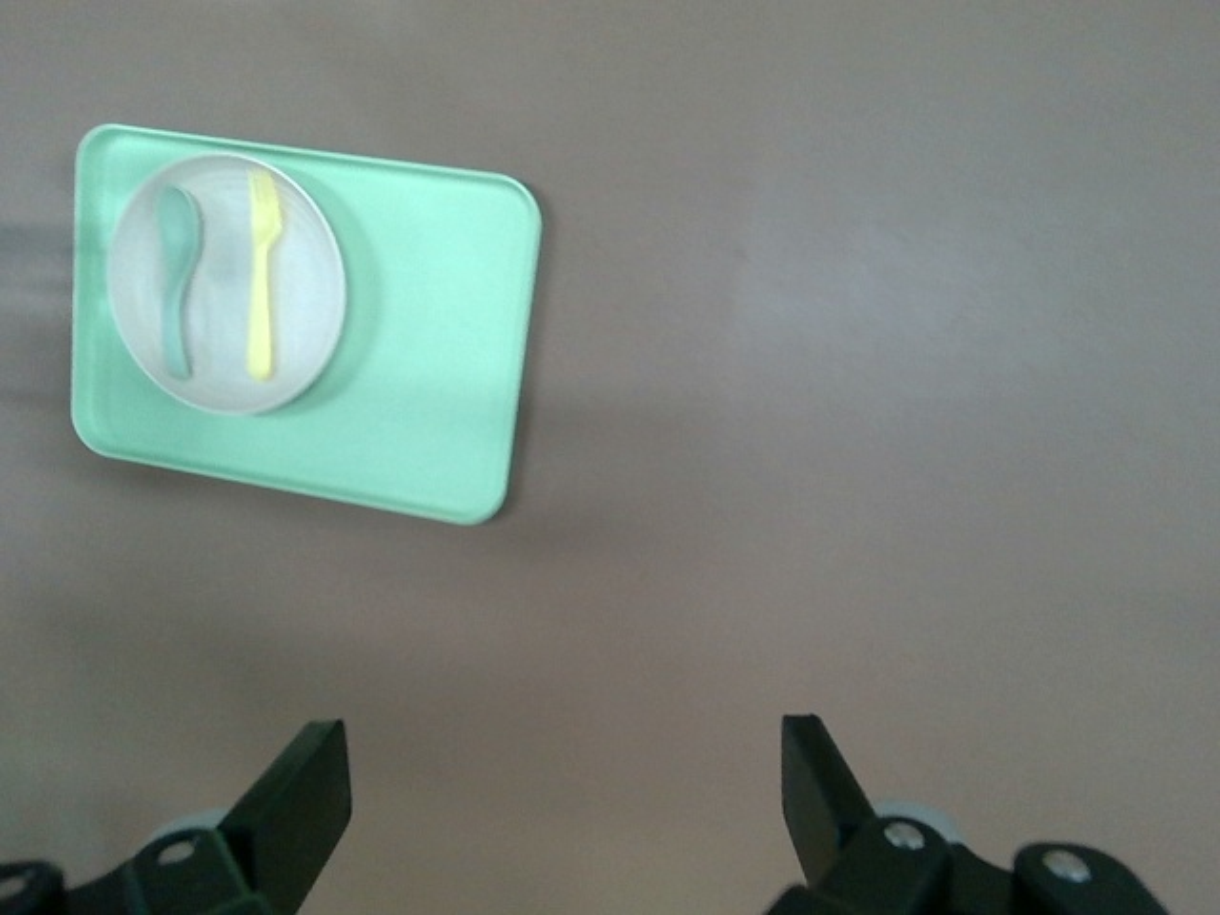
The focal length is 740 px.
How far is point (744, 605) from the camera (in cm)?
57.1
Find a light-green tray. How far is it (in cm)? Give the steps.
Location: (405, 427)
Edges: (271, 486), (315, 152)
Size in pixels = √((315 - 271)² + (486 - 152)²) = 337 px
Physical size ≈ 26.7 cm
Depth = focal length · physical size / size in pixels = 740 · 26.7 / 337 = 58.6 cm
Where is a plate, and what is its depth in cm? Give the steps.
Location: (307, 262)
Edges: (225, 155), (225, 412)
Size in pixels = 412 - 155 = 257 px
Physical size ≈ 20.0 cm
Depth = focal length · physical size / size in pixels = 740 · 20.0 / 257 = 57.6 cm
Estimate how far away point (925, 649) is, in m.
0.557
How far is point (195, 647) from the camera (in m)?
0.643
